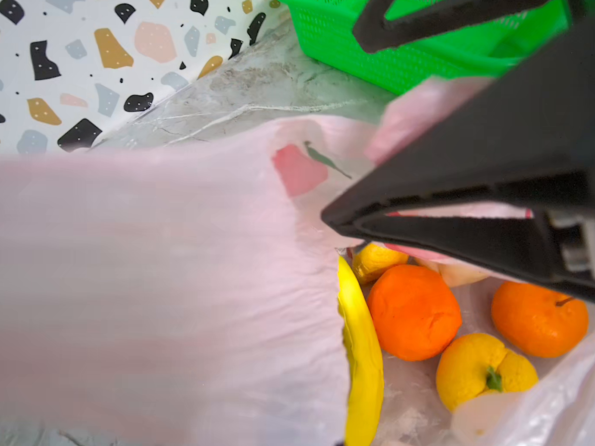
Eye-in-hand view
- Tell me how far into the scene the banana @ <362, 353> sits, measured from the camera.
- 21.7cm
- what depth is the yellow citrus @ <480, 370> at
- 19.8cm
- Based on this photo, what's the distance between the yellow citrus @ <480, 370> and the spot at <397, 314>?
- 6.4cm
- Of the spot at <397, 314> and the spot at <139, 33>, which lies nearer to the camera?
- the spot at <397, 314>
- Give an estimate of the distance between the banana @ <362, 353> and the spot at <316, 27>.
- 39.8cm
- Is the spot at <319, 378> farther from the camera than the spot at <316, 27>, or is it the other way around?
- the spot at <316, 27>
